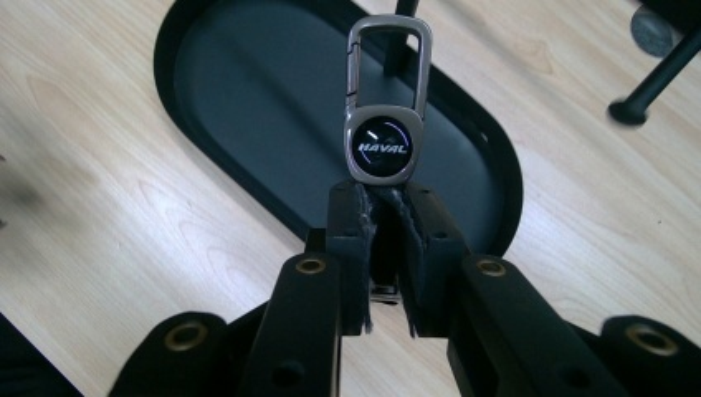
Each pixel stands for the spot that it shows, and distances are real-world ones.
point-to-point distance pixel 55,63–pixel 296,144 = 208mm
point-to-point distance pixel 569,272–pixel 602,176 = 81mm
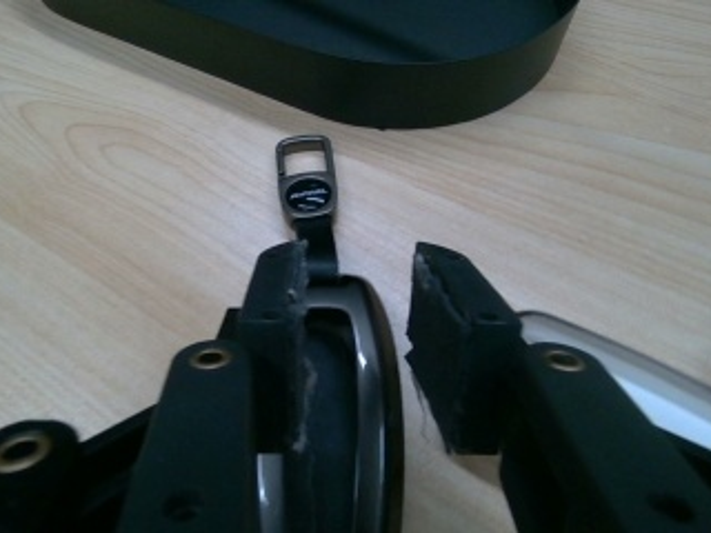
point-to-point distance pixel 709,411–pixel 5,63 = 291mm
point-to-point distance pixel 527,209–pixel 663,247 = 44mm
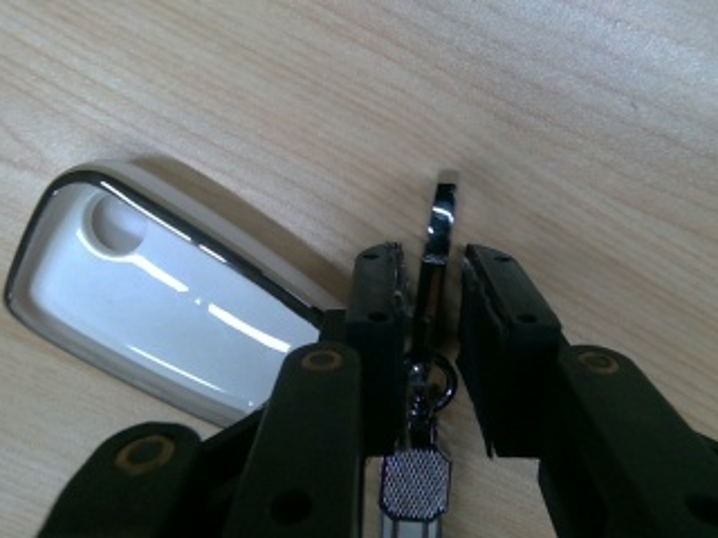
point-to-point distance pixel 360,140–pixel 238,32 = 32mm
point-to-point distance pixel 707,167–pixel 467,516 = 101mm
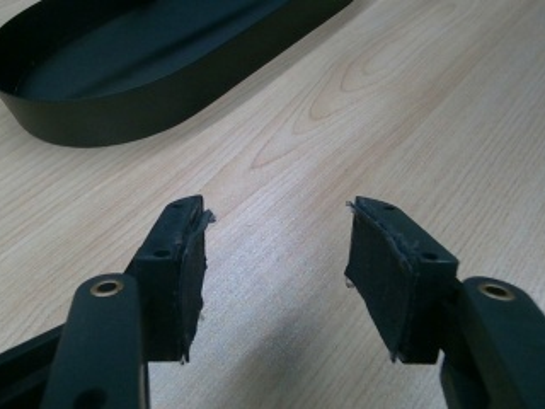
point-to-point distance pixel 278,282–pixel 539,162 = 131mm
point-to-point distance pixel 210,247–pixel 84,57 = 189mm
